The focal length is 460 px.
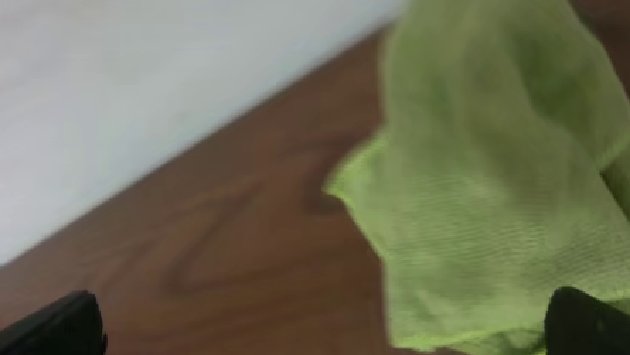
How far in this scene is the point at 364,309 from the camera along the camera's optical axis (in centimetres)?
23.9

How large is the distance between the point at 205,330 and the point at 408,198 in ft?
0.587

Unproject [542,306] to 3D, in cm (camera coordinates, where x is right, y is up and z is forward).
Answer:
(8.2, -4.6, 16.5)

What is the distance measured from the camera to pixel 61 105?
1.091 feet

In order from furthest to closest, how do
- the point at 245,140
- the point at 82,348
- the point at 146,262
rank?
the point at 146,262 > the point at 245,140 > the point at 82,348

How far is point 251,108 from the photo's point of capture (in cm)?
35.0

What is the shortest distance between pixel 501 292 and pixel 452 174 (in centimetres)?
4.8

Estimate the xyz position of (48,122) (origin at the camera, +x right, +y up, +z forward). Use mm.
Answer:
(-204, 42, 349)

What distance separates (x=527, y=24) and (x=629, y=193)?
7.4 centimetres

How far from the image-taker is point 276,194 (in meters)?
0.297

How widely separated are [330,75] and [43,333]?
243 millimetres

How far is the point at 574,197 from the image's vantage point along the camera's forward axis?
166 mm

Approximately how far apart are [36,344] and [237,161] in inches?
10.07

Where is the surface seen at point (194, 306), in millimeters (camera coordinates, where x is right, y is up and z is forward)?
(-81, -87, 315)

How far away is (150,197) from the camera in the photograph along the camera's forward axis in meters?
0.382

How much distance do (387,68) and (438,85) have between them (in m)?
0.027

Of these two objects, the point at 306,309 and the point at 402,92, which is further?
the point at 306,309

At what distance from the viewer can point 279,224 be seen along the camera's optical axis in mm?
288

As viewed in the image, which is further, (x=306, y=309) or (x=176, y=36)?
(x=176, y=36)

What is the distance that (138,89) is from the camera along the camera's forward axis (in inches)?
12.96

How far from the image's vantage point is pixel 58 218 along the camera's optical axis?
1.633ft

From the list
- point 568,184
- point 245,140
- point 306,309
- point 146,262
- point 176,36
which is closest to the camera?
point 568,184
